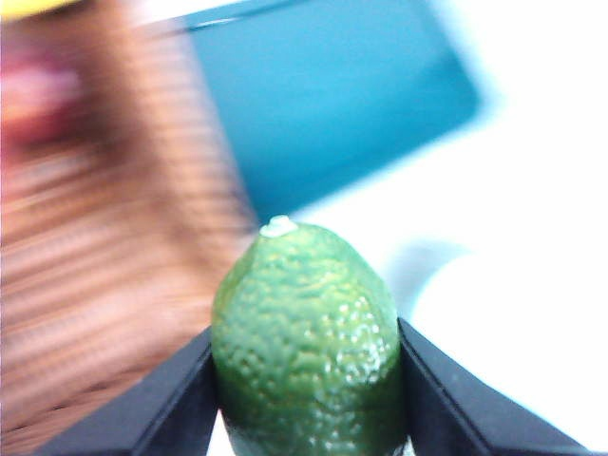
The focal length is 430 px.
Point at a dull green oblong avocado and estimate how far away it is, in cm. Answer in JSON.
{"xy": [305, 332], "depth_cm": 8.5}
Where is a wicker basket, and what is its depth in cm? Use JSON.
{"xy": [127, 220], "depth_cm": 26.9}
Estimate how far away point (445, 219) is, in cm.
34.4
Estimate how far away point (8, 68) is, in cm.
21.6
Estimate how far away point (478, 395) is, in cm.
8.1
